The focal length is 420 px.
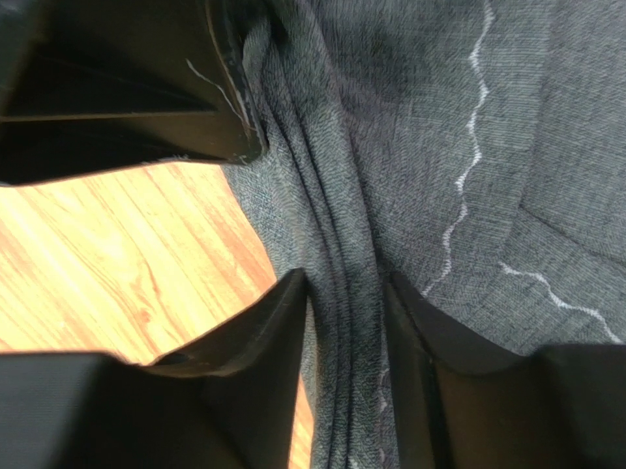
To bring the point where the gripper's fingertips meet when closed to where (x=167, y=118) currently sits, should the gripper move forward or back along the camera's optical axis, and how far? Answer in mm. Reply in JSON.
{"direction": "back", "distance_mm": 40}

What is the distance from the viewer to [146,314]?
0.191 m

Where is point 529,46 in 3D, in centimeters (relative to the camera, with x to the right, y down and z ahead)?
(7.4, -6.5, 13.8)

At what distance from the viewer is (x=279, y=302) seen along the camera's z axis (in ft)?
0.367

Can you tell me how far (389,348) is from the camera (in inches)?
5.29

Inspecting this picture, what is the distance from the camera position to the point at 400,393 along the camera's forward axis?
0.109 m

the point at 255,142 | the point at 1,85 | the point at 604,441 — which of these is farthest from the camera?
the point at 255,142

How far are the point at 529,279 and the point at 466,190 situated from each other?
0.043 m

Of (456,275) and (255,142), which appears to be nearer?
(255,142)

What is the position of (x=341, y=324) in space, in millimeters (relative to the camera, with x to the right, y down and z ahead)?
(10, 30, 140)

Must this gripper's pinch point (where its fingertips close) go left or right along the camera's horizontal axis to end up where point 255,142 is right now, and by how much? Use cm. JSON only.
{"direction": "left", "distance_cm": 2.9}

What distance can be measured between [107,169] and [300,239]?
0.199ft

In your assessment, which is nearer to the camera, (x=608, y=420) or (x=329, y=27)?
(x=608, y=420)

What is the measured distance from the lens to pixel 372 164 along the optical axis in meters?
0.149

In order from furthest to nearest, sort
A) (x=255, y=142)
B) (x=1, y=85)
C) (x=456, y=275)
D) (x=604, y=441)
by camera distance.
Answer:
(x=456, y=275)
(x=255, y=142)
(x=1, y=85)
(x=604, y=441)

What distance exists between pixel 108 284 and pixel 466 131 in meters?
0.163

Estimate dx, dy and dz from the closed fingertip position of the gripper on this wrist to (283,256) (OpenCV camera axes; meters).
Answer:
(-0.022, -0.008, 0.007)

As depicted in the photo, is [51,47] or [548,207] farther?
[548,207]

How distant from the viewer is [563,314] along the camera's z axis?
0.153 m

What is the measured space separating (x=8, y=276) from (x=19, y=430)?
8.00 inches

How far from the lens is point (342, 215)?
142 millimetres

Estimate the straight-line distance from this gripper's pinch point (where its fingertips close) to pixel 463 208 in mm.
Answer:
51

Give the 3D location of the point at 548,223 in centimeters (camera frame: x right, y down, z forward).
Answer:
(9.0, -0.4, 15.2)

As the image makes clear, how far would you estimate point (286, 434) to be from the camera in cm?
11.1

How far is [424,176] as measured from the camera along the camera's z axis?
0.494 ft

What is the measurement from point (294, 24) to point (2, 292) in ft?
0.583

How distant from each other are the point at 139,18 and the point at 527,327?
0.158 meters
